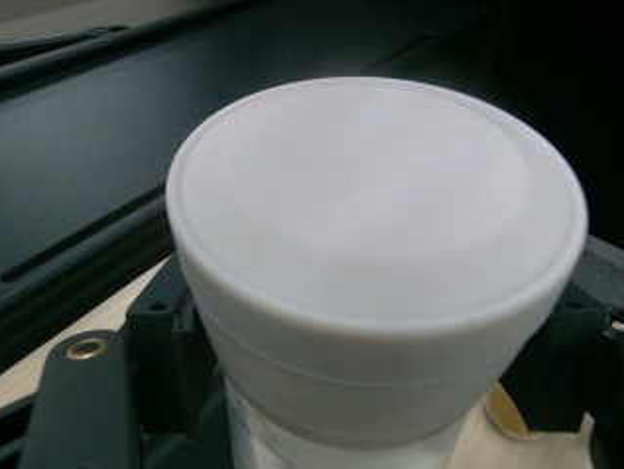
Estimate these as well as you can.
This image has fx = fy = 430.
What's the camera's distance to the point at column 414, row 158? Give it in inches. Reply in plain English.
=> The point at column 414, row 158 lies at roughly 2.7 inches from the camera.
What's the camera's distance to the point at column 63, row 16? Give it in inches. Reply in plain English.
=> The point at column 63, row 16 lies at roughly 47.4 inches from the camera.
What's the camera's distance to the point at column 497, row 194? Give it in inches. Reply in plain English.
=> The point at column 497, row 194 lies at roughly 2.5 inches from the camera.
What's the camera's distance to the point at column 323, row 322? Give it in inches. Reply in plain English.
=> The point at column 323, row 322 lies at roughly 1.9 inches from the camera.
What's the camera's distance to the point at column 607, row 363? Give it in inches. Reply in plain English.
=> The point at column 607, row 363 lies at roughly 2.8 inches from the camera.
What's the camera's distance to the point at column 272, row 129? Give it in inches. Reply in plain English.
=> The point at column 272, row 129 lies at roughly 2.8 inches from the camera.
